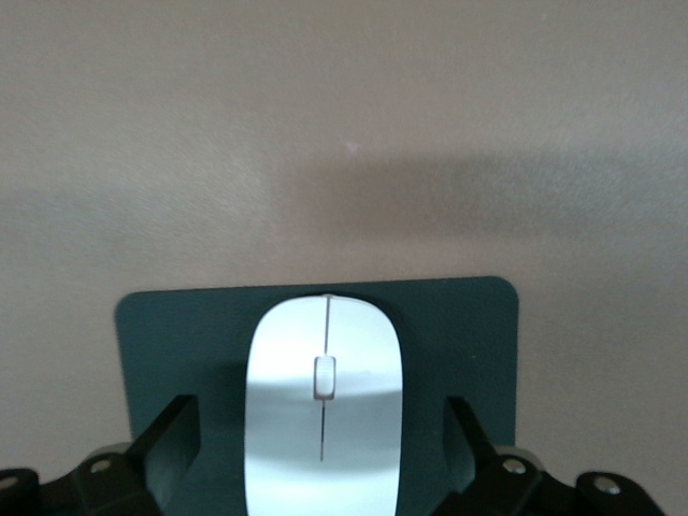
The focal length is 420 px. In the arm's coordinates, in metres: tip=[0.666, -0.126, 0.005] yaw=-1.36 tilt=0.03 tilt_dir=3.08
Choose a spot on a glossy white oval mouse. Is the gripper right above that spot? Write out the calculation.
Glossy white oval mouse: at (323, 403)
Spot straight below the gripper: (321, 420)
Gap right in the picture: about 0.002 m
Gap up in the picture: about 0.014 m
Picture right, in the arm's axes = (cos(yaw), sin(yaw)) = (cos(-1.36), sin(-1.36)) = (0.209, -0.978)
Picture up, in the arm's axes = (-sin(yaw), cos(yaw)) = (0.978, 0.209)
Move = gap right * picture right + gap up * picture up = 0.002 * (0.209, -0.978) + 0.014 * (0.978, 0.209) = (0.014, 0.001) m
Target = tip + move = (0.666, -0.126) + (0.014, 0.001) = (0.680, -0.125) m
Length of the move = sqrt(0.014^2 + 0.001^2) = 0.014 m
Lined up (within 0.02 m)? 0.014 < 0.02, so yes
